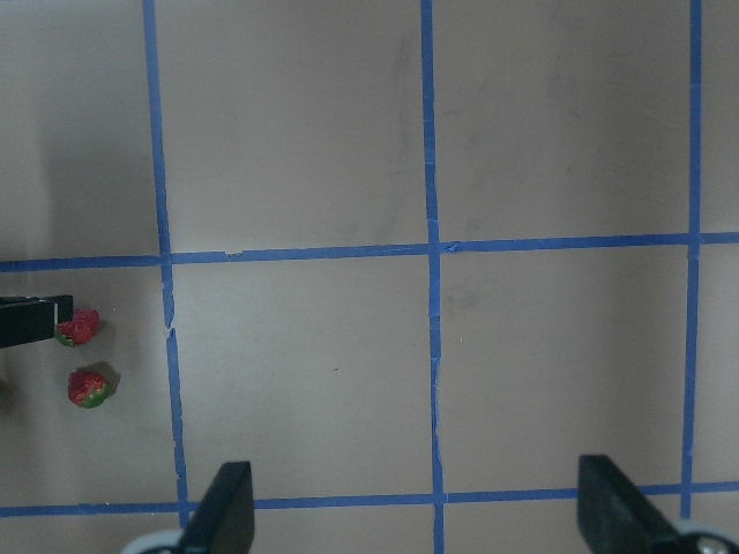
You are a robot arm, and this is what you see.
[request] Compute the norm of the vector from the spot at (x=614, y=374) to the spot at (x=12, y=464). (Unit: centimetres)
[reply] 57.4 cm
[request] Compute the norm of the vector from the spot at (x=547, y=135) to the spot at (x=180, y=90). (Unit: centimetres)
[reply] 32.7 cm
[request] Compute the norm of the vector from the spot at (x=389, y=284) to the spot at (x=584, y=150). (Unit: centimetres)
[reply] 21.1 cm
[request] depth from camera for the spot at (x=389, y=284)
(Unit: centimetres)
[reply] 48.9 cm
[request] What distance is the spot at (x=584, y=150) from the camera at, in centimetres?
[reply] 47.7 cm
